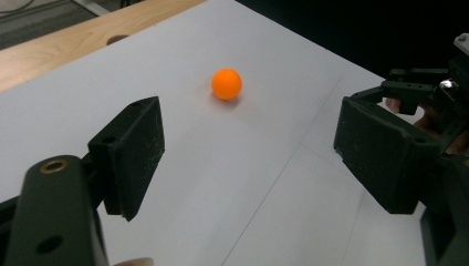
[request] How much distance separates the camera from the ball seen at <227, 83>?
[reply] Approximately 29.7 cm.
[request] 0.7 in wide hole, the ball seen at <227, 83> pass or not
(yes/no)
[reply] no
